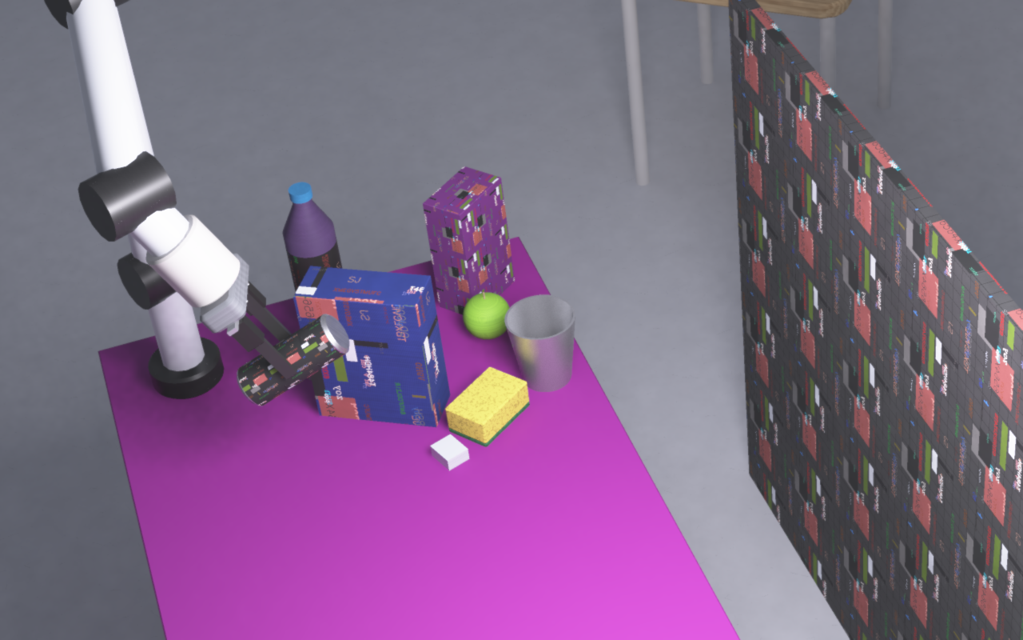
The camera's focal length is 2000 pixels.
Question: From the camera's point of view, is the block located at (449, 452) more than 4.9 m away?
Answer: nope

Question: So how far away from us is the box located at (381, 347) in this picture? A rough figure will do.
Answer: approximately 2.5 m

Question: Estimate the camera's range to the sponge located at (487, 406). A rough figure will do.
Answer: approximately 2.5 m

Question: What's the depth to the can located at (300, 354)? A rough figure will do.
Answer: approximately 2.3 m

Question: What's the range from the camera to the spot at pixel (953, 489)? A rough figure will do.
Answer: approximately 2.4 m

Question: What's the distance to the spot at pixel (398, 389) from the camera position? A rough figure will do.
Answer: approximately 2.5 m

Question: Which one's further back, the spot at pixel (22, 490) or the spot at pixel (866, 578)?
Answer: the spot at pixel (22, 490)

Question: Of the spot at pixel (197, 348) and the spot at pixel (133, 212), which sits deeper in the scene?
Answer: the spot at pixel (197, 348)

